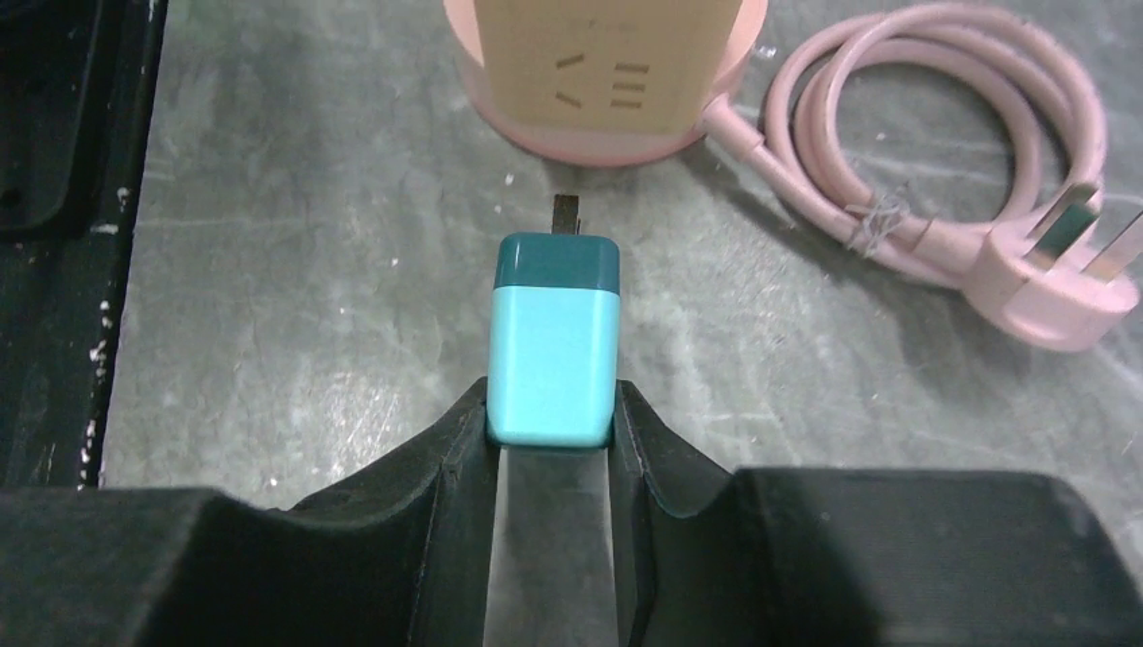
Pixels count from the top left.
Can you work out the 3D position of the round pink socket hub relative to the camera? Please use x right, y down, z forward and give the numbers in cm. (-0.1, -5.2, 17.5)
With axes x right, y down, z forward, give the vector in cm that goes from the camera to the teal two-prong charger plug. (-0.6, 0.5, 11.8)
